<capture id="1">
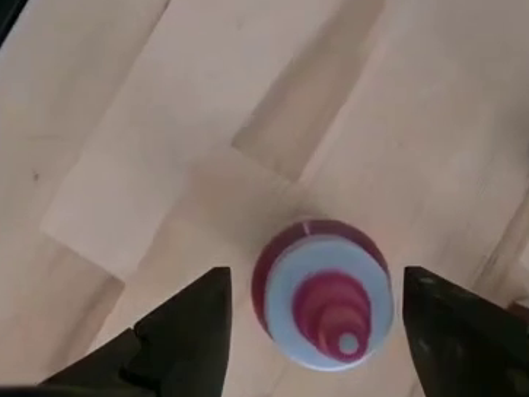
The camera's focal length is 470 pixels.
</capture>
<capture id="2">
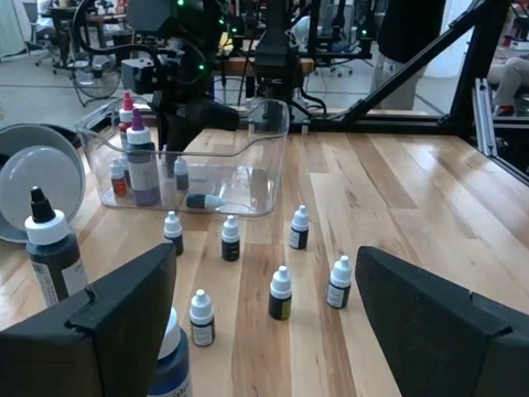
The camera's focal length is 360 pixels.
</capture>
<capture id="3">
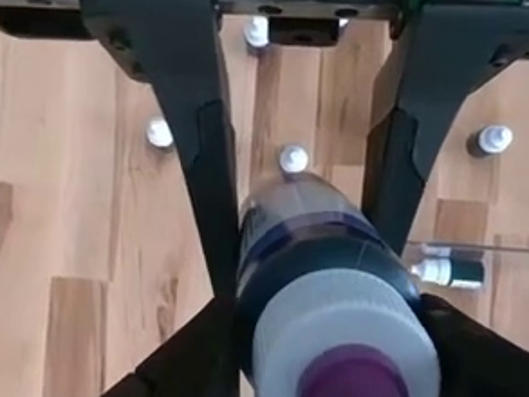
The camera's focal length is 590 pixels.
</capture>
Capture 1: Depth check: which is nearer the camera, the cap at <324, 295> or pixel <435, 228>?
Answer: The cap at <324, 295>.
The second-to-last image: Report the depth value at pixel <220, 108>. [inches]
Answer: 17.1 inches.
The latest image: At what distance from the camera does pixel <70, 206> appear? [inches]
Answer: 16.6 inches.
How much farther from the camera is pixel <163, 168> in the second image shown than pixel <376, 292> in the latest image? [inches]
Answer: 13.1 inches.
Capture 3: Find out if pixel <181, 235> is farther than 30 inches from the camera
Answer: Nope.
